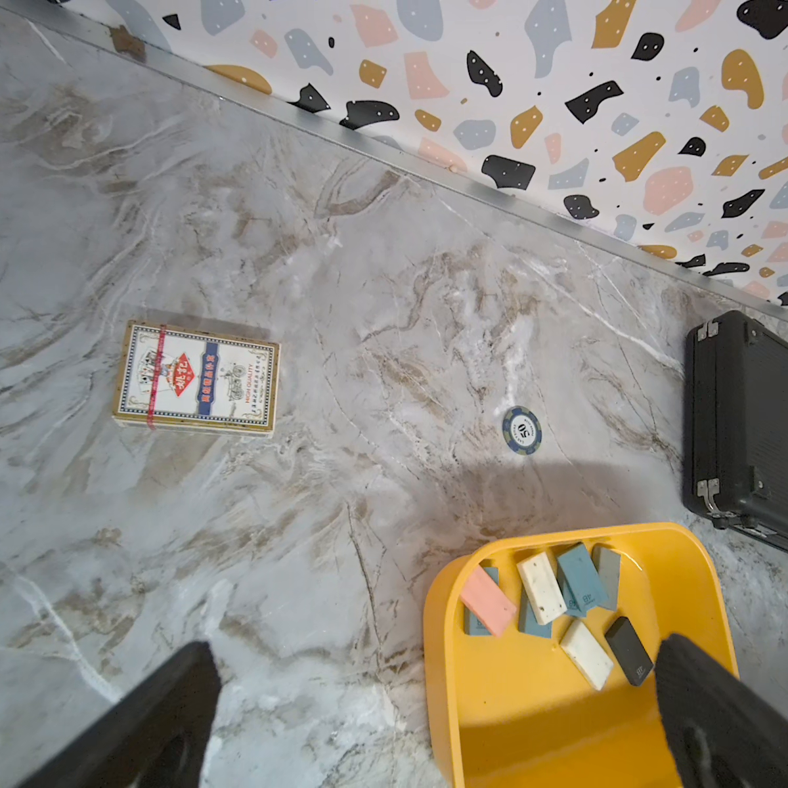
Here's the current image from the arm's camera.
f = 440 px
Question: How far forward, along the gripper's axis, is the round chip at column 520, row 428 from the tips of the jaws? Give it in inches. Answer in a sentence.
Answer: In the pointing direction, the distance still to close between the jaws and the round chip at column 520, row 428 is 10.9 in.

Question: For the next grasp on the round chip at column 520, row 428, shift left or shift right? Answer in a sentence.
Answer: For alignment with the round chip at column 520, row 428, the direction of travel is right.

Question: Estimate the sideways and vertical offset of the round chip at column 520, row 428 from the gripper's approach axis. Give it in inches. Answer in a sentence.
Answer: To line the gripper up with the round chip at column 520, row 428 in its own frame, it should move 2.9 in right and 4.0 in down.

